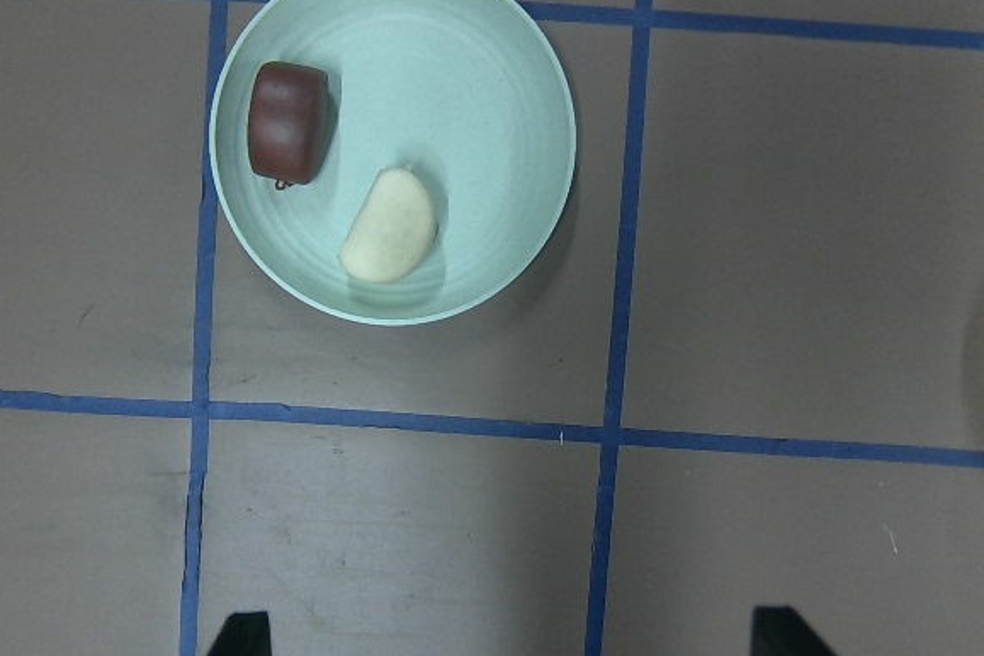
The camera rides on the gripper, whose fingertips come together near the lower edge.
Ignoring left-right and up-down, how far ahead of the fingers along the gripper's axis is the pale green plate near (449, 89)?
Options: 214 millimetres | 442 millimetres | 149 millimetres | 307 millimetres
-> 307 millimetres
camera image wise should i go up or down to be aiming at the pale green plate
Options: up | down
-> up
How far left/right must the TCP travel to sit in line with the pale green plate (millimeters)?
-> 10 millimetres to the left
